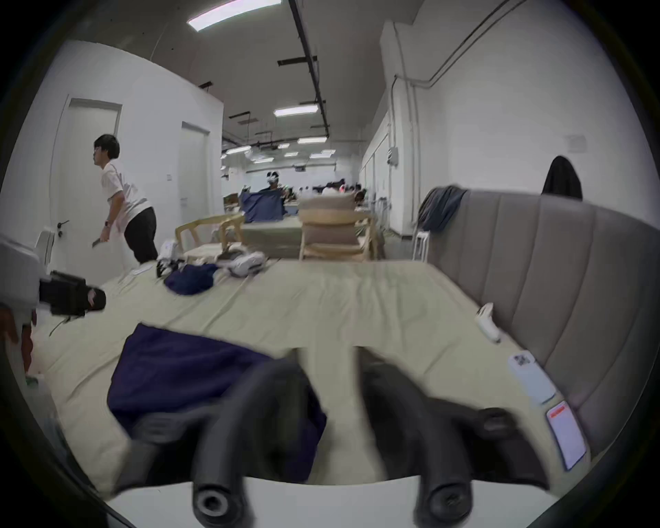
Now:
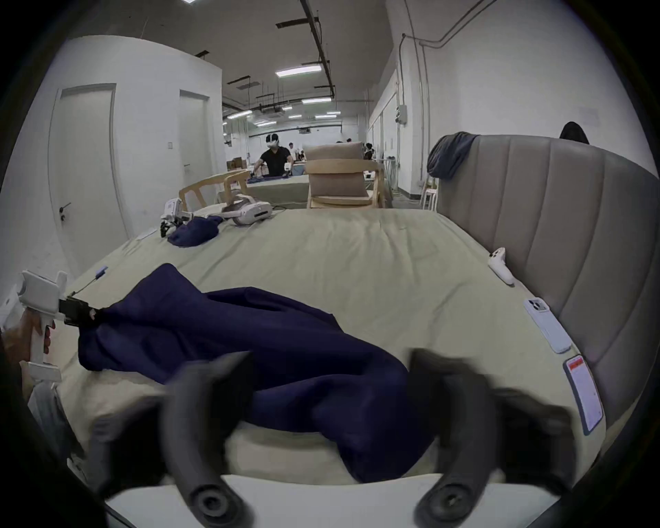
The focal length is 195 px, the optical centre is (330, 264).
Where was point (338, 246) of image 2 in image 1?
[330, 309]
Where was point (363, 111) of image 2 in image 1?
[357, 151]
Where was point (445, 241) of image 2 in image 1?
[434, 298]
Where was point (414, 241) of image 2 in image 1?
[404, 301]
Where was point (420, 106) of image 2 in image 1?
[411, 147]
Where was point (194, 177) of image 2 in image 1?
[191, 213]
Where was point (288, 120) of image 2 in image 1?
[284, 158]
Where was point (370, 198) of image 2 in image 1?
[361, 246]
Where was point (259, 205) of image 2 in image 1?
[253, 257]
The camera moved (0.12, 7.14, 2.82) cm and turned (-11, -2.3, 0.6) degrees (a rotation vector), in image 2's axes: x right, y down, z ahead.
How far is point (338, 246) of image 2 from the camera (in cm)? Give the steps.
In image 1: (330, 309)
Lens distortion: small
Corrected for the turn = (330, 309) rotated by (11, 2.3, -0.6) degrees = (338, 271)
Shift in y = 271 - 246 = 25 px
Pixels from centre = 271 - 264 = 7 px
Depth = (focal length * move down - pixels from centre * move ahead) / shift = (195 * 7.14 - 7 * 2.82) / 25 = (1392.3 - 19.74) / 25 = 1372.56 / 25 = 54.9 cm
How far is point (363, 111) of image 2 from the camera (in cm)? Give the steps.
In image 1: (357, 151)
Lens distortion: too large to triangulate
Depth: about 585.3 cm
